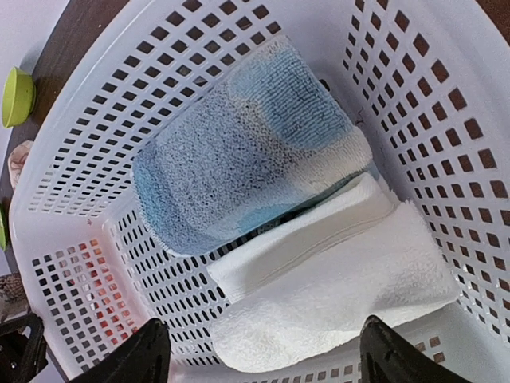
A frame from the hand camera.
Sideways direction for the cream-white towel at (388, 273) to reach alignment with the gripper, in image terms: left.
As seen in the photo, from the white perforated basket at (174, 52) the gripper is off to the right.
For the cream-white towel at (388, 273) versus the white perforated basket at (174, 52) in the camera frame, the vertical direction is down.
